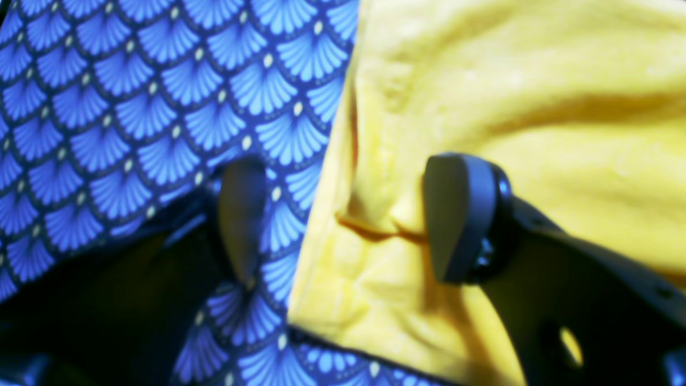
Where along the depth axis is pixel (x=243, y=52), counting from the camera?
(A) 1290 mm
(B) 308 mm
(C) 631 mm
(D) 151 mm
D
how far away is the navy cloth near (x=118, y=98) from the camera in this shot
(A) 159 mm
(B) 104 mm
A
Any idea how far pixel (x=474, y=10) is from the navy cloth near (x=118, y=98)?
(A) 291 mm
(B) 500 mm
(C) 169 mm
C
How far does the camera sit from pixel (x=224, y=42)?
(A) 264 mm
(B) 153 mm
B
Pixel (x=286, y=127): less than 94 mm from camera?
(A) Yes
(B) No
B
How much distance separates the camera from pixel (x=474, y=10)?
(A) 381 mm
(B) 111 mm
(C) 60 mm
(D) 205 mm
B
